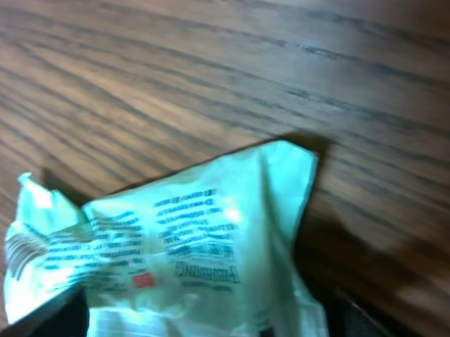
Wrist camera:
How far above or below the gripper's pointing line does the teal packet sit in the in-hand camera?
1.6 cm up
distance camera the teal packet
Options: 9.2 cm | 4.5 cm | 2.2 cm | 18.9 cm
9.2 cm
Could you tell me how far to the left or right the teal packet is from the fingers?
0.9 cm left
